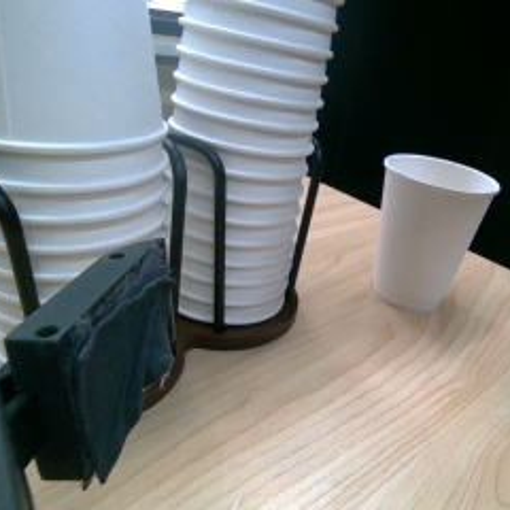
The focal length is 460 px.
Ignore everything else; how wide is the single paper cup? 71 millimeters
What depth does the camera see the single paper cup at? 342 millimeters
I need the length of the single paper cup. 130 millimeters
